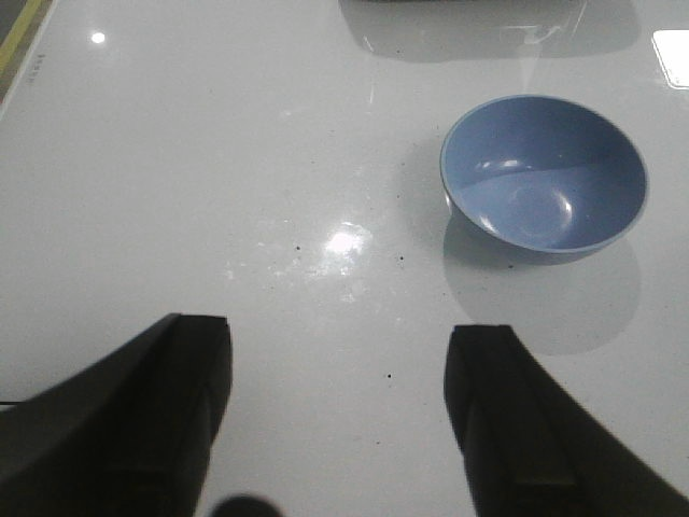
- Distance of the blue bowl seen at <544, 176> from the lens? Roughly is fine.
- Estimated at 409 millimetres.
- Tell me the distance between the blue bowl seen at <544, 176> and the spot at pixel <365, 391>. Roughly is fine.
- Around 215 millimetres.
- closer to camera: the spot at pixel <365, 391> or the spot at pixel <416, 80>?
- Pretty sure it's the spot at pixel <365, 391>.
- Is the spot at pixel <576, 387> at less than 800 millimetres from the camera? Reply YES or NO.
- YES
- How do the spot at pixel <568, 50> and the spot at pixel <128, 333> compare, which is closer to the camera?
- The spot at pixel <128, 333> is closer.
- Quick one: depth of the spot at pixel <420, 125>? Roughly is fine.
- Around 453 millimetres.
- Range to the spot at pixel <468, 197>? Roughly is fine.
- Roughly 405 millimetres from the viewpoint.
